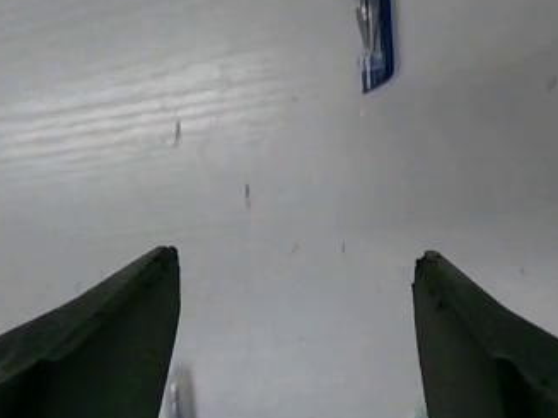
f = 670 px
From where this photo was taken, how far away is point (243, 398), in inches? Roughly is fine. 12
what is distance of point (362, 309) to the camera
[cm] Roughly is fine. 27
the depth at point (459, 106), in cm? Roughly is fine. 25
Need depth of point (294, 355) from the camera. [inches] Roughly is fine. 11
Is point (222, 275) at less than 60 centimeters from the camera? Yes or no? yes
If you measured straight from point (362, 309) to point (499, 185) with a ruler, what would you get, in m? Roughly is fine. 0.07
